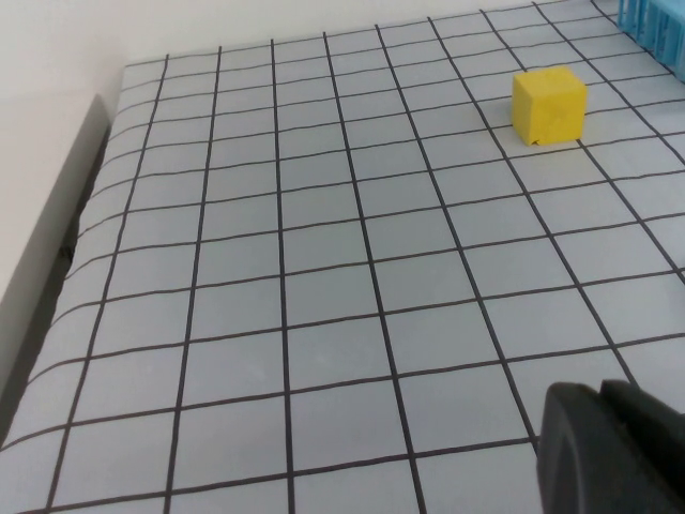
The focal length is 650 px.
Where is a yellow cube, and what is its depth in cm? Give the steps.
Pixel: (547, 104)
Edge pixels: (549, 67), (549, 145)
Apparent span = 145 − 67 = 78 px
Actual span ≈ 5.2 cm
Depth = focal length × actual span ÷ apparent span = 650 × 5.2 ÷ 78 = 43.3 cm
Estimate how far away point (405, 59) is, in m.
0.579
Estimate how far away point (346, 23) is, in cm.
64.4
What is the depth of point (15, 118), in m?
0.627
